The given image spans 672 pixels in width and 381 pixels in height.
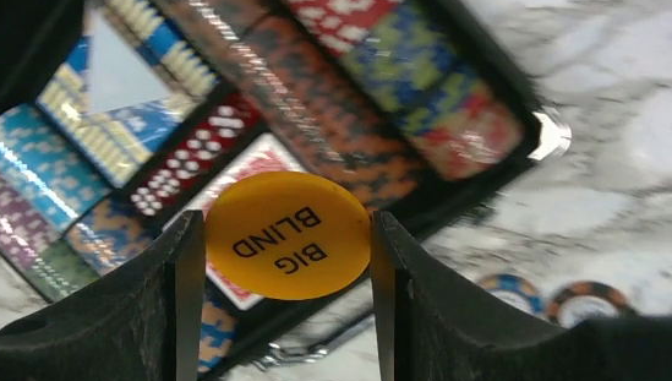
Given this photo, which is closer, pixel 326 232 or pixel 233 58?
pixel 326 232

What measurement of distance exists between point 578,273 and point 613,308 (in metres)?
0.025

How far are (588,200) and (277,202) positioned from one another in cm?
18.0

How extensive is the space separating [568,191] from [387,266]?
0.180m

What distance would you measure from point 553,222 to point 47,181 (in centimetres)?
26.2

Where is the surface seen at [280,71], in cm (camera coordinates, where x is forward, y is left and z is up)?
(22.0, 2.3, 5.0)

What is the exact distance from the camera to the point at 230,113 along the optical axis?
0.254m

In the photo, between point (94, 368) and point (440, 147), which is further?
point (440, 147)

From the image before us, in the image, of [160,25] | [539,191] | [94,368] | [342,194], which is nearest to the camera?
[94,368]

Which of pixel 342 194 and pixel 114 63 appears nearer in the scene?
pixel 342 194

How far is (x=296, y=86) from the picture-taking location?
0.726ft

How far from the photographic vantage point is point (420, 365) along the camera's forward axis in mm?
81

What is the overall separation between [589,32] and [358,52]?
0.103 meters

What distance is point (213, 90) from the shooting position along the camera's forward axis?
25.0cm

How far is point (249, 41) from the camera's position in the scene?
0.217 meters

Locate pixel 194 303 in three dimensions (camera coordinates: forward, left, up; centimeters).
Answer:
(12.2, 3.3, -2.6)

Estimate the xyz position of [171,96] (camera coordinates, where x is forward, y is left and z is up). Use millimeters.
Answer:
(254, 81, 46)

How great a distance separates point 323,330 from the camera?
1.076 feet

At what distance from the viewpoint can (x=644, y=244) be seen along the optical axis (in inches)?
10.29

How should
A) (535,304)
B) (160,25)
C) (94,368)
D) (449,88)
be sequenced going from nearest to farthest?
(94,368)
(449,88)
(160,25)
(535,304)

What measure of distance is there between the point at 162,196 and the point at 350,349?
146mm

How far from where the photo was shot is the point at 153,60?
9.79 inches

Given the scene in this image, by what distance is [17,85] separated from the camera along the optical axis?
0.871ft
